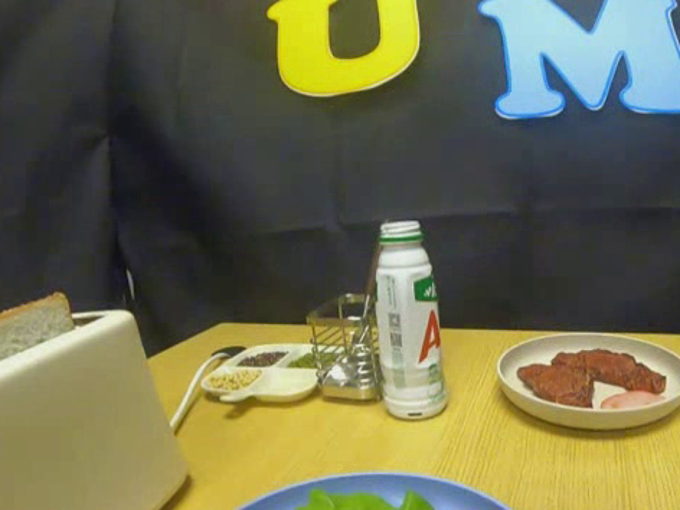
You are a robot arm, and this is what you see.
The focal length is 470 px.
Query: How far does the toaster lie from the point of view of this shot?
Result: 20.4 centimetres.
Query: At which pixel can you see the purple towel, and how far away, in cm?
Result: Not in view.
